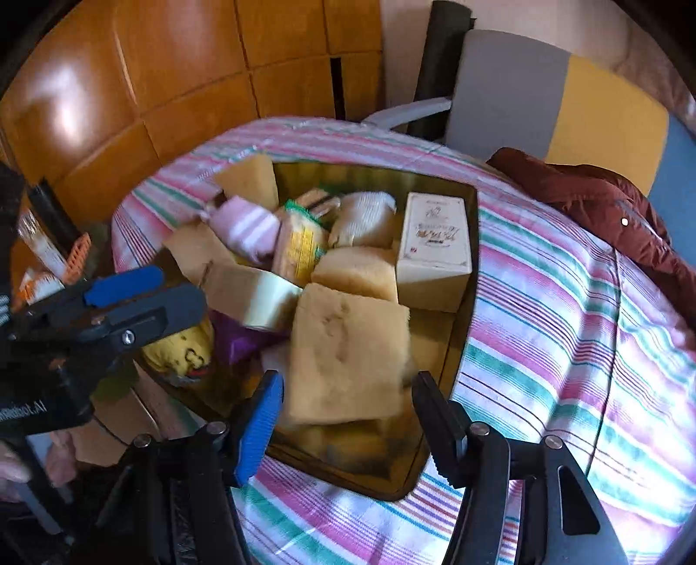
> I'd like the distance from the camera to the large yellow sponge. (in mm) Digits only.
137
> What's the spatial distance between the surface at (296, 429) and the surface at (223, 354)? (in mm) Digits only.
70
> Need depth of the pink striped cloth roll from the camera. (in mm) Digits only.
208
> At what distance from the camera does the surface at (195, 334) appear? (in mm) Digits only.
154
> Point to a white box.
(435, 244)
